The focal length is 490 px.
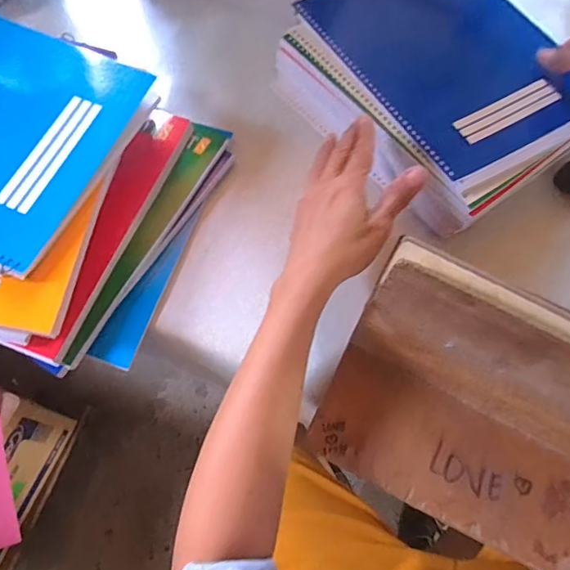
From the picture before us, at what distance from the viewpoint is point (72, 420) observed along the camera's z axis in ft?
3.276

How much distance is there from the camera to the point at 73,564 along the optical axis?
1003 millimetres

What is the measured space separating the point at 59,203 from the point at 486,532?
392 millimetres

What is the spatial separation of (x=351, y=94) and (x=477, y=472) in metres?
0.337

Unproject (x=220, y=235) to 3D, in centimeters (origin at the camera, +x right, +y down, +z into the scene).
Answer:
(-5.9, -4.3, 43.5)

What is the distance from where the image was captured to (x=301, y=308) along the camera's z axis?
1.078 feet

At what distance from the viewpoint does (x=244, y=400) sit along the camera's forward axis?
1.022ft

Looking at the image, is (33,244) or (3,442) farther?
(3,442)

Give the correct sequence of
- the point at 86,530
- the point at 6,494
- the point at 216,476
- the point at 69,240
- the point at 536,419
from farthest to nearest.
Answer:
the point at 86,530 > the point at 6,494 > the point at 69,240 > the point at 536,419 > the point at 216,476

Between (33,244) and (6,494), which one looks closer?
(33,244)

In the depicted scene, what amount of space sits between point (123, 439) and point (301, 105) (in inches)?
34.48

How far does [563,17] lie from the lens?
1.825ft

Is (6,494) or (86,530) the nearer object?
(6,494)

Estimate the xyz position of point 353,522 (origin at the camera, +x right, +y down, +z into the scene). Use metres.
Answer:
(0.071, 0.251, 0.499)

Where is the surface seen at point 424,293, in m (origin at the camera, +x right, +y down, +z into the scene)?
(0.086, 0.006, 0.305)

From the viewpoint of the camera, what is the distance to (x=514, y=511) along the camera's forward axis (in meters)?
0.339

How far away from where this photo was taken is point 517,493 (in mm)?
344

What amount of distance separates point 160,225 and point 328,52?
226 mm

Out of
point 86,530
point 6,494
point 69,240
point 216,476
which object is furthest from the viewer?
point 86,530

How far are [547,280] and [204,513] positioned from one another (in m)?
0.357

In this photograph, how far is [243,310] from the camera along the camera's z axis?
16.18 inches

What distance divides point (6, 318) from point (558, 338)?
0.354 metres

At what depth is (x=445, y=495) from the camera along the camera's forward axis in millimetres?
343
